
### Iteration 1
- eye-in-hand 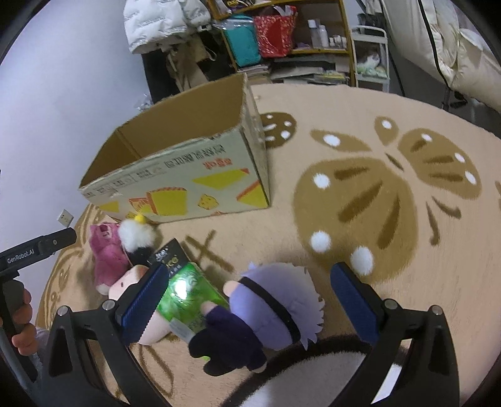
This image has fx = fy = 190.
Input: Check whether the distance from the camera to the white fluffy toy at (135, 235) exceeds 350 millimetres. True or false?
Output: False.

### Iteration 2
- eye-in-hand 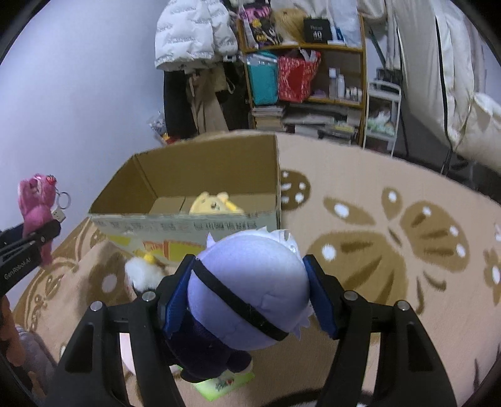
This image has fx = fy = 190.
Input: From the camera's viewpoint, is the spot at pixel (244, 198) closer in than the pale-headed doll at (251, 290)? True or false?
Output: False.
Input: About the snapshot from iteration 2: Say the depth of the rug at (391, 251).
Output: 210 millimetres.

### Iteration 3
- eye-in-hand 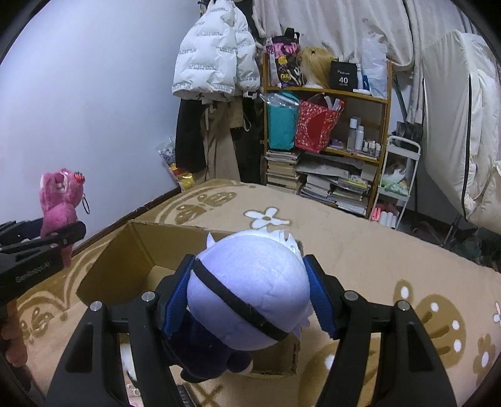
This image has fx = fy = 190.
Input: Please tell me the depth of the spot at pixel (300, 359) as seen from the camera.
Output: 181 millimetres.

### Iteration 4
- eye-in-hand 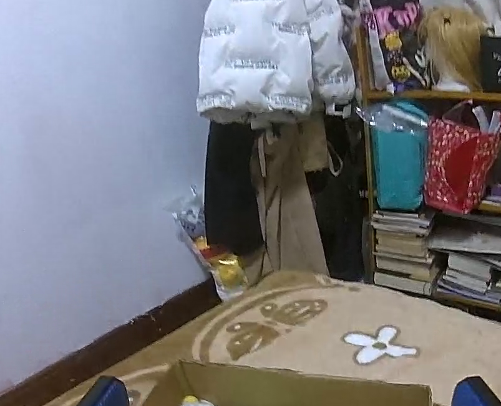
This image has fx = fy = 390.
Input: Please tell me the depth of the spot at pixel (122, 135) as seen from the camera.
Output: 1241 millimetres.
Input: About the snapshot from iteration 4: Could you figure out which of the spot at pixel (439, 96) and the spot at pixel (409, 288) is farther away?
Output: The spot at pixel (409, 288).
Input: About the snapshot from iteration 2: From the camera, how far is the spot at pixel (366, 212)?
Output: 269 millimetres.
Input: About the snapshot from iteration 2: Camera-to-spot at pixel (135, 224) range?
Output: 177 millimetres.
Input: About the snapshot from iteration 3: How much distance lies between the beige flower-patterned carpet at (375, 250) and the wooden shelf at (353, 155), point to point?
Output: 712 millimetres.
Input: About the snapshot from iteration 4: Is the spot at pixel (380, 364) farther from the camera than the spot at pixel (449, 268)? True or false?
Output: False.
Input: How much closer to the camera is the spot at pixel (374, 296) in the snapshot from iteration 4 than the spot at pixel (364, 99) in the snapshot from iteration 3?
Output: 124 millimetres.
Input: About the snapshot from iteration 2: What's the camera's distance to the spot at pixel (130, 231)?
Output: 192 millimetres.
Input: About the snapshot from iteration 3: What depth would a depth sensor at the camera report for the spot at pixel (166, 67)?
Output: 938 millimetres.
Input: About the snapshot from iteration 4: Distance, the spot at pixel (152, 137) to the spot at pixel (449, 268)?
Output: 1081 millimetres.
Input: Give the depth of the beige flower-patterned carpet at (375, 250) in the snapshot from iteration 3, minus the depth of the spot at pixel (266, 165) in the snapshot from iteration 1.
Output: 87 millimetres.
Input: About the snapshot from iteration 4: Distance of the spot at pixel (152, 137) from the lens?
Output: 1315 millimetres.
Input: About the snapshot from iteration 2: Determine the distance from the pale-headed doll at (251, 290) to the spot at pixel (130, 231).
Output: 180 millimetres.
